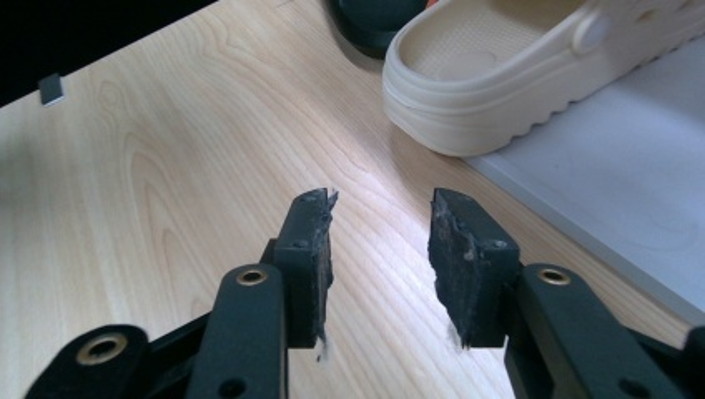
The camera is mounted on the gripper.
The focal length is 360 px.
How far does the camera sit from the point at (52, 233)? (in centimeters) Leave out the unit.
25.6

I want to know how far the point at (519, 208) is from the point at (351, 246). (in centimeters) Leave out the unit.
9.8

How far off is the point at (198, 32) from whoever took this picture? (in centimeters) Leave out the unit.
37.3

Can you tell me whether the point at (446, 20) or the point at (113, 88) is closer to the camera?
point at (446, 20)

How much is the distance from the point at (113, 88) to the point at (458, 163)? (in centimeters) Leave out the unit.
32.6

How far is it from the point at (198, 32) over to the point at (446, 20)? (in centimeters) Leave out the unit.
27.3

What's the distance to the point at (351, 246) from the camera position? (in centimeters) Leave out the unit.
20.9

